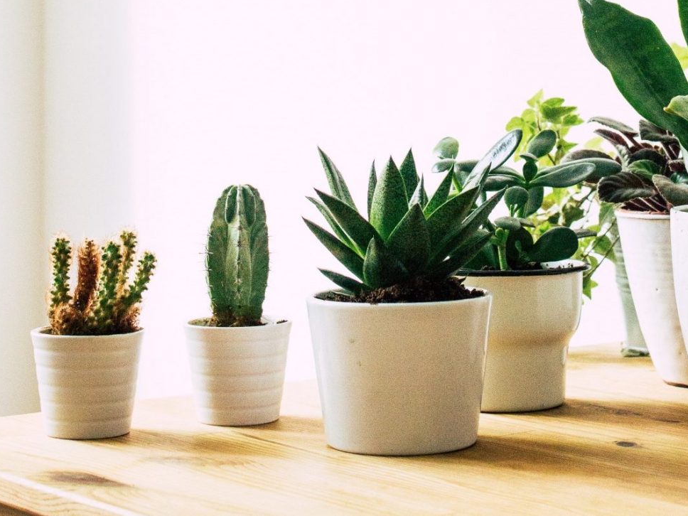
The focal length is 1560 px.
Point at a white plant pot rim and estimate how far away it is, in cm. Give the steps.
Pixel: (391, 303)
Endpoints: (307, 298), (486, 296)
Span in the image = sqrt((486 - 307)**2 + (298 - 296)**2) = 179 px
True span ~ 11.8 cm
Depth = focal length * true span / span in the image = 1560 * 11.8 / 179 = 102.8 cm
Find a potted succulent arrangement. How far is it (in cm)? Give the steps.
Pixel: (401, 315)
Endpoints: (399, 453), (409, 153)
Span in the image = sqrt((409 - 399)**2 + (453 - 153)**2) = 300 px
True span ~ 19.9 cm
Depth = focal length * true span / span in the image = 1560 * 19.9 / 300 = 103.5 cm
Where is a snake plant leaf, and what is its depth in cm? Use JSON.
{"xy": [645, 72], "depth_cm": 110.7}
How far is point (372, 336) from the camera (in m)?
1.027
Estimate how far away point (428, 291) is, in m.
1.052
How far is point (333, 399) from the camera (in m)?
1.051
